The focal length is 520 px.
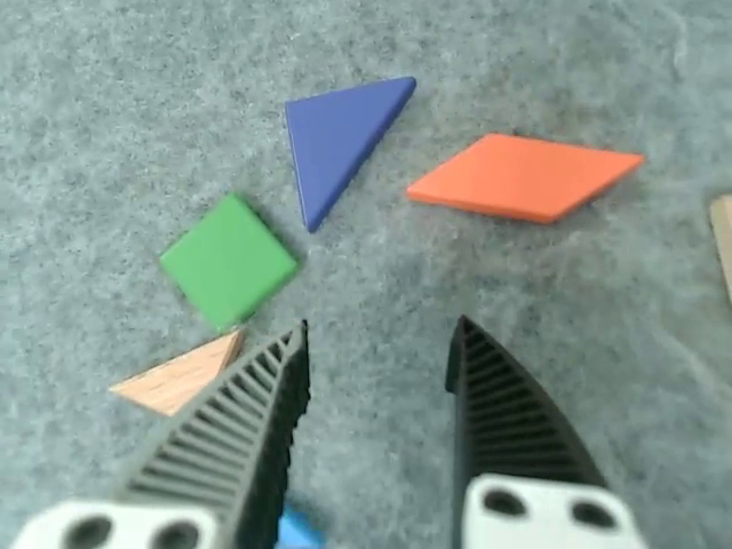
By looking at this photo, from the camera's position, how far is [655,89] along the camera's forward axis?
0.172 m

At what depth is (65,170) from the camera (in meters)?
0.187

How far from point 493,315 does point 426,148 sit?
0.058 m

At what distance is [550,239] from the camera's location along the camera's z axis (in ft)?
0.534

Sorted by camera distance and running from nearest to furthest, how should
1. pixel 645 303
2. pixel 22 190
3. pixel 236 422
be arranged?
1. pixel 236 422
2. pixel 645 303
3. pixel 22 190

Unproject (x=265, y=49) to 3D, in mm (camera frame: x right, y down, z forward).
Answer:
(-31, -76, 182)

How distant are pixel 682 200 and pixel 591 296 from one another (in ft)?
0.144

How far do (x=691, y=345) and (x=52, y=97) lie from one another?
0.231 metres

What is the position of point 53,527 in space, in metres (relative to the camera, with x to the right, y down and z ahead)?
(-0.039, 0.034, 0.068)

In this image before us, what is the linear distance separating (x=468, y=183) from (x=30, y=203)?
0.501 feet

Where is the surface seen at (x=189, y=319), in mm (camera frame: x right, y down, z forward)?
(-54, 17, 171)

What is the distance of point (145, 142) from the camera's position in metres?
0.185

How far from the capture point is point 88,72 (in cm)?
19.1

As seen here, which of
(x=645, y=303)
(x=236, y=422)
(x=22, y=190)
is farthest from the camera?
(x=22, y=190)

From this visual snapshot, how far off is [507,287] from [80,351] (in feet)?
0.461

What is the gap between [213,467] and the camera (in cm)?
8.3

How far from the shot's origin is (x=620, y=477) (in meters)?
0.153

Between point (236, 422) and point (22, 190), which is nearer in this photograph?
point (236, 422)

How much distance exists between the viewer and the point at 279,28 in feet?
0.599

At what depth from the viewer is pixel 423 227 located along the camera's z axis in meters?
0.167

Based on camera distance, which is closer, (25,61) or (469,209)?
(469,209)

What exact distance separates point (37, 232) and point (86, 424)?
70 millimetres

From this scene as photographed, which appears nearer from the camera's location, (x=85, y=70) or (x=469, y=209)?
(x=469, y=209)
